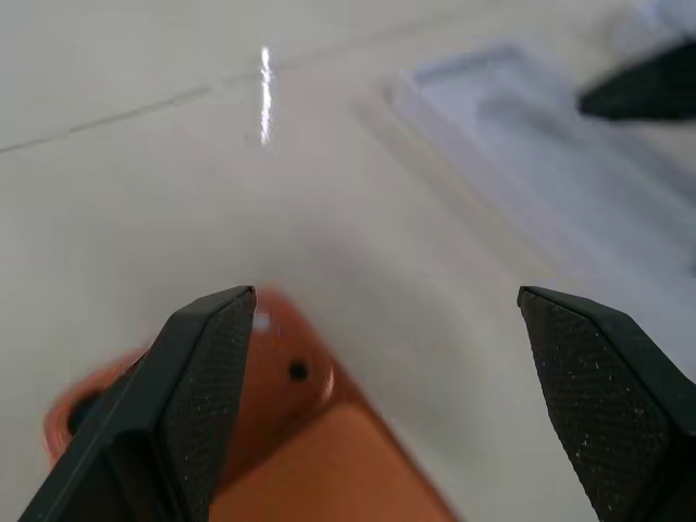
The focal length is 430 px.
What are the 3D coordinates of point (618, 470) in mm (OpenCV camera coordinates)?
(42, 32, 65)

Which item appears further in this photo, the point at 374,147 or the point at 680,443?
the point at 374,147

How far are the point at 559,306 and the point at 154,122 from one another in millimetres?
177

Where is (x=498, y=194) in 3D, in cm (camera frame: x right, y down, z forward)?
(7.4, -3.4, 21.0)

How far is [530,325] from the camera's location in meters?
0.099

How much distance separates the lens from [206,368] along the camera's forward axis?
0.070m

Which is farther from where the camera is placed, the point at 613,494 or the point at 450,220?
the point at 450,220

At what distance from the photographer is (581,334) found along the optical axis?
0.077 m

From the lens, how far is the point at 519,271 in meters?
0.189

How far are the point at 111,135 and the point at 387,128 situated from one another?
0.128 meters

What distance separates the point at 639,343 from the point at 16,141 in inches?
8.38

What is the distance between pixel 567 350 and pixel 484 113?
0.611 ft

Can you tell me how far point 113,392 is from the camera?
0.200 feet

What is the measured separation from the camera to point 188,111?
194mm

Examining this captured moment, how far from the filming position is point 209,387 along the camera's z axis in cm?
7.1

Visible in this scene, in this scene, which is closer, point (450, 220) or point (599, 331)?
point (599, 331)

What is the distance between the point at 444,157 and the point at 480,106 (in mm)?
46

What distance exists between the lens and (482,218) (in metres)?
0.200

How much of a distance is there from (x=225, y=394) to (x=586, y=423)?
65 mm

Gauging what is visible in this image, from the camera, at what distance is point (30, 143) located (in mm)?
168

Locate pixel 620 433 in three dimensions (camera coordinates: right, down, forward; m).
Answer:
(0.042, 0.027, 0.066)
